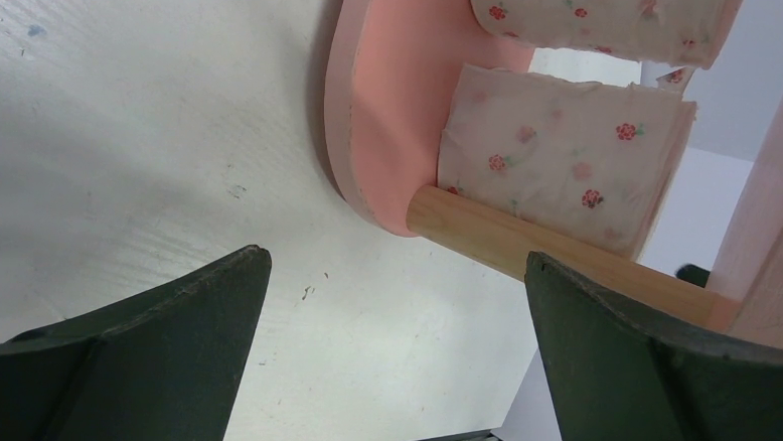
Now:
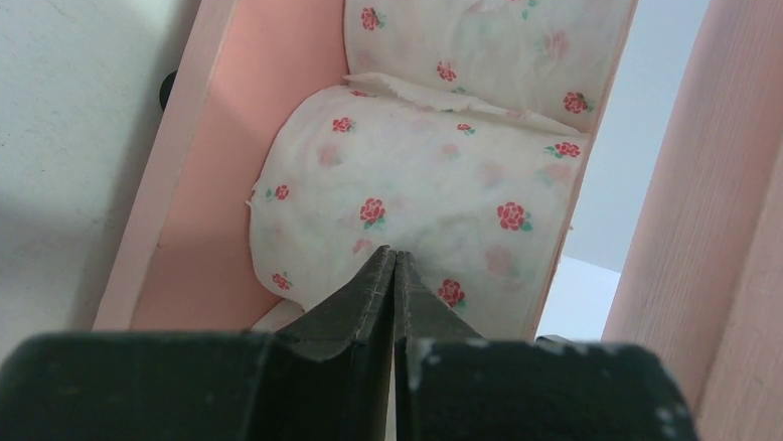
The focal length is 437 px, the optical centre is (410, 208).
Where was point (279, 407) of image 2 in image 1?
on the gripper
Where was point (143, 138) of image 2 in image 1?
out of view
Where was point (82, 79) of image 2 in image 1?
out of view
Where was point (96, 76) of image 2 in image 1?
out of view
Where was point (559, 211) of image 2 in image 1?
moved
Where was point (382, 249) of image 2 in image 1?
moved
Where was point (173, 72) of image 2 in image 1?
out of view
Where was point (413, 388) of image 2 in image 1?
on the gripper
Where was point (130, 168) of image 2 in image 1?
out of view
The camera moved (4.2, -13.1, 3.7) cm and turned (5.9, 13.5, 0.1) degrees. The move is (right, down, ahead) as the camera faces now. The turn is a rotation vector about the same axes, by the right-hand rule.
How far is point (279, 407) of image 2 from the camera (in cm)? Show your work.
Same point in image 1: it moves with the camera, so can't triangulate
Depth ≈ 3.5 cm
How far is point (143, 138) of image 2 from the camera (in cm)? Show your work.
Same point in image 1: out of view, so can't triangulate
Depth ≈ 15.3 cm
